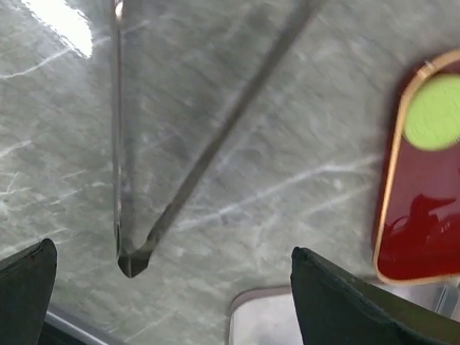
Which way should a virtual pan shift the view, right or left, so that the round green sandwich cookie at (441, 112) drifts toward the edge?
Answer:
left
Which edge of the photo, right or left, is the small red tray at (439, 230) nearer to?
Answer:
right
